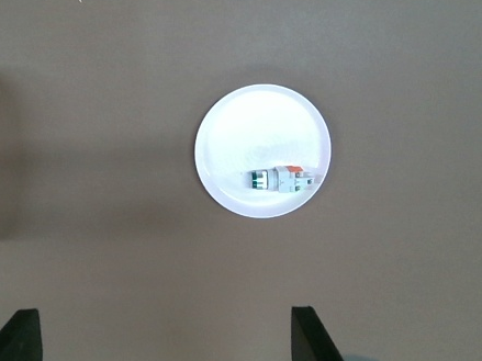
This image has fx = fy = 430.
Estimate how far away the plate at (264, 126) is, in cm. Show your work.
Physical size: about 18.3 cm
Edges: (194, 151), (329, 151)
Size in pixels = 329 - 194 = 135 px
Distance = focal length * physical size / size in pixels = 430 * 18.3 / 135 = 58.3 cm
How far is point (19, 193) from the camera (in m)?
0.620
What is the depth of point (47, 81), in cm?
58.9
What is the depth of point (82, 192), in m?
0.615
